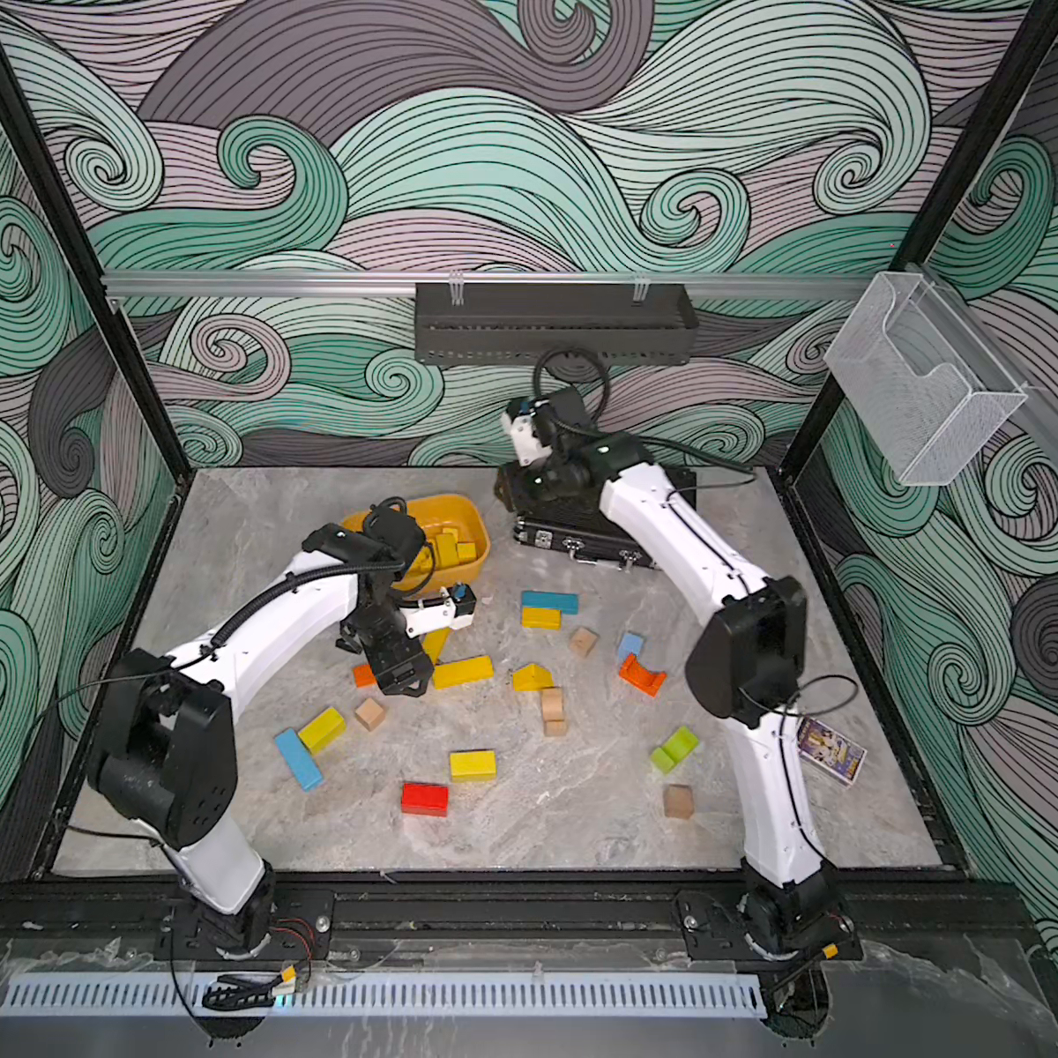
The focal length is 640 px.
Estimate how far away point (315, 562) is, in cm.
59.8
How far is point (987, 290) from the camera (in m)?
0.826
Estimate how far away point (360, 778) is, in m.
0.867
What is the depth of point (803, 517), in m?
1.230
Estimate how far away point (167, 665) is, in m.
0.475
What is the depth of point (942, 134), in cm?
82.3
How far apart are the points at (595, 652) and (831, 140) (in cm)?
76.7
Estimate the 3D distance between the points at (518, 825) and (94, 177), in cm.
103.1
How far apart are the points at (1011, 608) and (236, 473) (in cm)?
121.5
